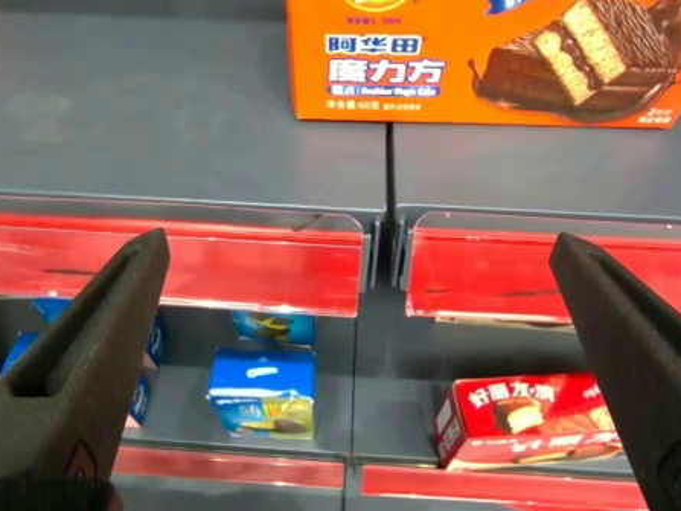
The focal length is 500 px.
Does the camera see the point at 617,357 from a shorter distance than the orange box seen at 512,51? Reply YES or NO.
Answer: YES
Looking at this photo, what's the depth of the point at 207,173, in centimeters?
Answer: 22.1
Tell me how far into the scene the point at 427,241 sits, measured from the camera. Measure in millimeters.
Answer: 209
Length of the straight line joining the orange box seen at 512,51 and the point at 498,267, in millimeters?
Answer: 91
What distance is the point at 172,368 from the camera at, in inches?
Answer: 23.3
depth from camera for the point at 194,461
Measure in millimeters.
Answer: 551
